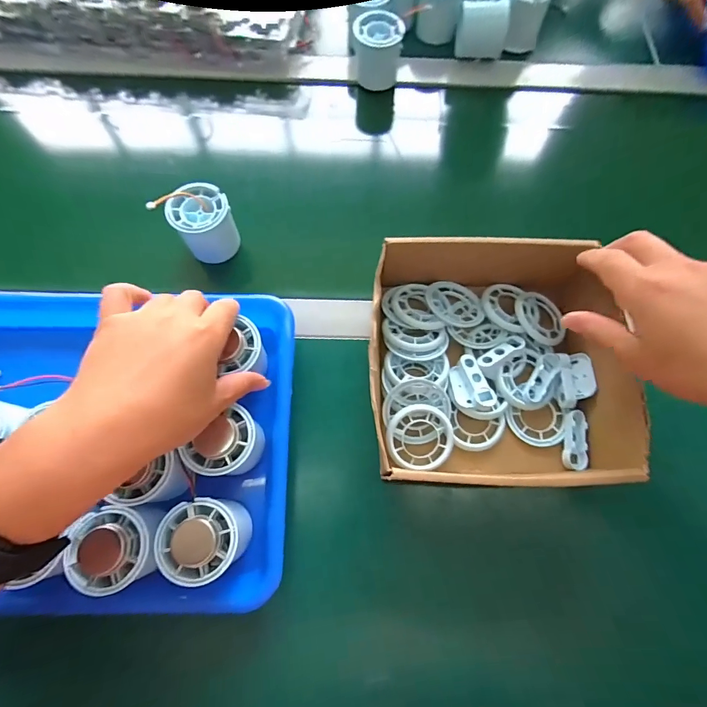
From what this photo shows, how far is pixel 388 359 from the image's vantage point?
339mm

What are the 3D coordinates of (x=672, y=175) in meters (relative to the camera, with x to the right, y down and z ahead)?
(0.888, -0.489, 1.064)

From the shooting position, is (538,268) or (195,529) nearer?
(195,529)

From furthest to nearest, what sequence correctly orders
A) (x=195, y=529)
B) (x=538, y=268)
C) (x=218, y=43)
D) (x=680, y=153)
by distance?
(x=680, y=153)
(x=218, y=43)
(x=538, y=268)
(x=195, y=529)

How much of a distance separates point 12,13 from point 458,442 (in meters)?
0.697

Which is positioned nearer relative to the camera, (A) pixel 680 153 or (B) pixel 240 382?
(B) pixel 240 382

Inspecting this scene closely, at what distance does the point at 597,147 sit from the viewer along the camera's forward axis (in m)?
1.280

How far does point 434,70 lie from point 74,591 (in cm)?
68.7

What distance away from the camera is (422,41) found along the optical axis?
0.518 meters

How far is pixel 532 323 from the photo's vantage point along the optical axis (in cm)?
34.5

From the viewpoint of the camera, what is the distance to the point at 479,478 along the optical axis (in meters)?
0.256

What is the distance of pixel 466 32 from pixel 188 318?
0.488 metres

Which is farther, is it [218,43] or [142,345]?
[218,43]

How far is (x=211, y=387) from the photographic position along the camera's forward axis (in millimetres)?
246

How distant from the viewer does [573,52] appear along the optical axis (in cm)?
71.1

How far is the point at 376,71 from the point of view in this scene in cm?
47.9

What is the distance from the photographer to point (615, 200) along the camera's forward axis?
1.280 metres

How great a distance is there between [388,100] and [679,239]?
109.5 cm

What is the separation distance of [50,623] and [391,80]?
660 mm

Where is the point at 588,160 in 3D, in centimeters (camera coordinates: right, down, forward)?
(80.9, -65.7, 132.7)

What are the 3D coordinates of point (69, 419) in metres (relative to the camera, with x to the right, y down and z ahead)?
(-0.143, 0.034, 0.194)

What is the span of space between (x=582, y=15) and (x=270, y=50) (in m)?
0.569

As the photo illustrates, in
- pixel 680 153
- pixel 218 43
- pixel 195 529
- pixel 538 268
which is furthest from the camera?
pixel 680 153
